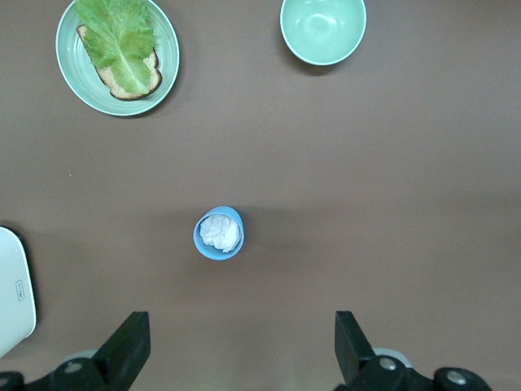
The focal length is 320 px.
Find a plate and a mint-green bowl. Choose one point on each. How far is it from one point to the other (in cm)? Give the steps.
Plate: pixel (78, 72), depth ≈ 53.2 cm
Mint-green bowl: pixel (322, 30), depth ≈ 52.9 cm
Gap in the image plane ≈ 42.0 cm
Depth gap = 53.2 − 52.9 = 0.3 cm
Distance = √(gap in the image plane² + depth gap²) = √(42.0² + 0.3²) = 42.0 cm
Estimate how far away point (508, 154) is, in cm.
58.8
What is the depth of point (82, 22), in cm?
49.7
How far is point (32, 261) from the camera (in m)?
0.606
